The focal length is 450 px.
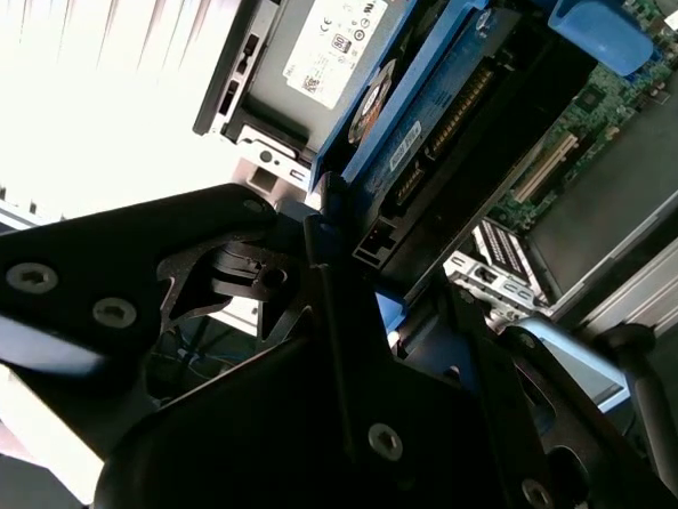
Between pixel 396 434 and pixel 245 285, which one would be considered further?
pixel 245 285

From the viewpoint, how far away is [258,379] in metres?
0.072

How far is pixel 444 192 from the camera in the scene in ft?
0.355

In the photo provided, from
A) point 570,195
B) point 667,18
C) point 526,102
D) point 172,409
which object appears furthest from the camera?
point 570,195

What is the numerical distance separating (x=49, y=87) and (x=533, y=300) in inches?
21.57

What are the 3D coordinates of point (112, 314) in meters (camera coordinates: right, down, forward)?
(-0.035, 0.009, 0.069)

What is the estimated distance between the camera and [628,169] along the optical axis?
40.9 cm

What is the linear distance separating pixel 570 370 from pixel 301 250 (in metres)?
0.630

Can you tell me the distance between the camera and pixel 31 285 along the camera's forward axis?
0.220ft

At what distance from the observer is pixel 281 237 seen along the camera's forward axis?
4.52 inches

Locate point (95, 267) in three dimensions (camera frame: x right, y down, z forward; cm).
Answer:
(-4.0, 0.2, 7.5)

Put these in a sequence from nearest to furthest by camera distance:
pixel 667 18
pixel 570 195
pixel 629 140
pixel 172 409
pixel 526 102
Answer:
pixel 172 409, pixel 526 102, pixel 667 18, pixel 629 140, pixel 570 195

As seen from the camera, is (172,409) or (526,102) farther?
(526,102)

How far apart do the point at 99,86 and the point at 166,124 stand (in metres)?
0.079

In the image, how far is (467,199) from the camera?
0.355 ft

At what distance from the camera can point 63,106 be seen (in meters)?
0.506

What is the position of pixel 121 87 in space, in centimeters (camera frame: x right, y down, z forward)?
(-23.7, -18.3, 48.9)

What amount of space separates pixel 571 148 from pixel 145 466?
1.636 ft

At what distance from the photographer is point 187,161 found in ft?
1.744

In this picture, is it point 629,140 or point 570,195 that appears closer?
point 629,140

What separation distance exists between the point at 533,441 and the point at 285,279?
66mm

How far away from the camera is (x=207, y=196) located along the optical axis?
102mm
